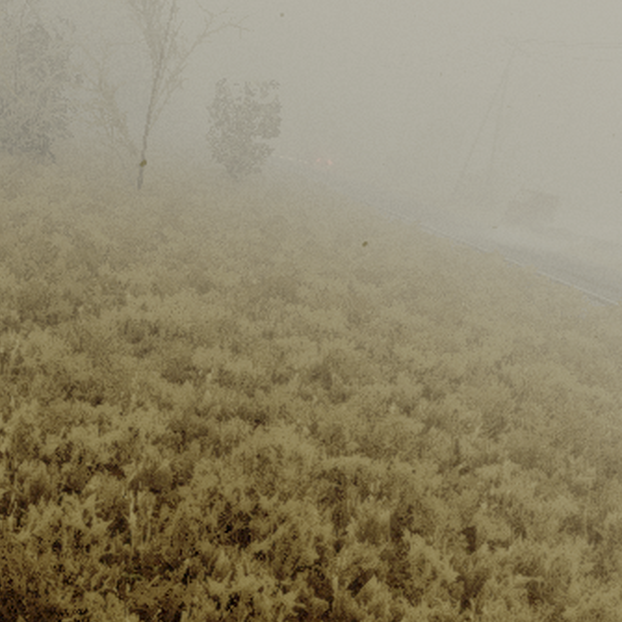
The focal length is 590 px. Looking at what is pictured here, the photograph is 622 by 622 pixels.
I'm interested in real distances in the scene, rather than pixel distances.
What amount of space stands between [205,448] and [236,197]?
18.3 meters

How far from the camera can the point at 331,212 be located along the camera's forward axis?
2380 cm

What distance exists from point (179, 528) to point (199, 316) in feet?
15.3

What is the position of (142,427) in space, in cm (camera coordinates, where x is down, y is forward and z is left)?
(109, 544, 158)

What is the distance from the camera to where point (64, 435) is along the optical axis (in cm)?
530

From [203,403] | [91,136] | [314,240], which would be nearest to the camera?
[203,403]

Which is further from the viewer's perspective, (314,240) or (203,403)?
(314,240)

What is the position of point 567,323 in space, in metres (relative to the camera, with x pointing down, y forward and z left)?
(0.28, 13.34, -5.53)

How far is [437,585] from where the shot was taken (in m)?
4.59

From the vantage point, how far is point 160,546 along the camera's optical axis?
4.61m

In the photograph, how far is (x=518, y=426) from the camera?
8406mm

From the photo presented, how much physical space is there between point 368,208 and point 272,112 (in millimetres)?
6233

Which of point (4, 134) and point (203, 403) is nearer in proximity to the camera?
point (203, 403)

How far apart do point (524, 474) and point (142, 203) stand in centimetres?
1341

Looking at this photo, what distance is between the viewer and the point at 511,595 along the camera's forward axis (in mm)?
4787

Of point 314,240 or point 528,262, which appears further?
point 528,262

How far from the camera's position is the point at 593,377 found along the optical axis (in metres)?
10.4

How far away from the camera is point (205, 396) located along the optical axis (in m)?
6.69

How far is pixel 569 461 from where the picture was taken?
7.76 metres

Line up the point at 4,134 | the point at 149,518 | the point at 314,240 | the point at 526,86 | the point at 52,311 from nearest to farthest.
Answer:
the point at 149,518 < the point at 52,311 < the point at 314,240 < the point at 4,134 < the point at 526,86

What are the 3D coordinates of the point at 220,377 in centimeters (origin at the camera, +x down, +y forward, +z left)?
(85, 756, 118)
